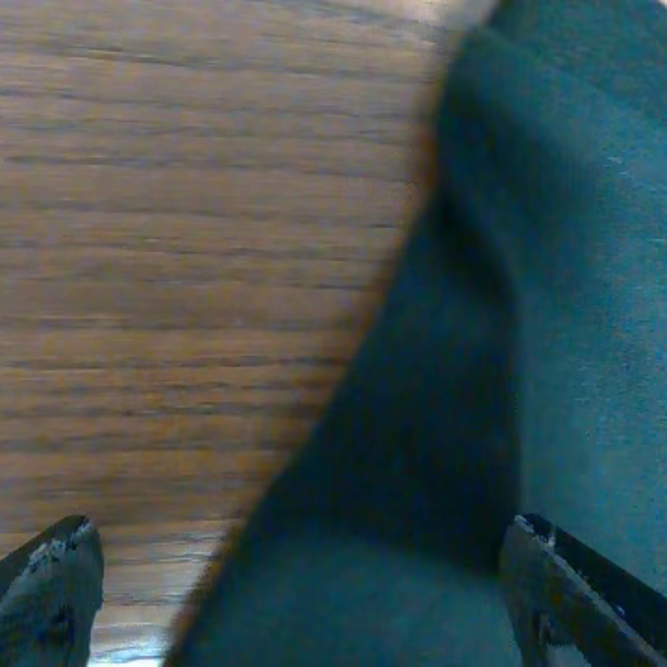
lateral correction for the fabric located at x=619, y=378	right
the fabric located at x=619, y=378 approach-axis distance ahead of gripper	15 mm
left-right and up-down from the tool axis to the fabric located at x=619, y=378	right: 53 mm, up: 22 mm
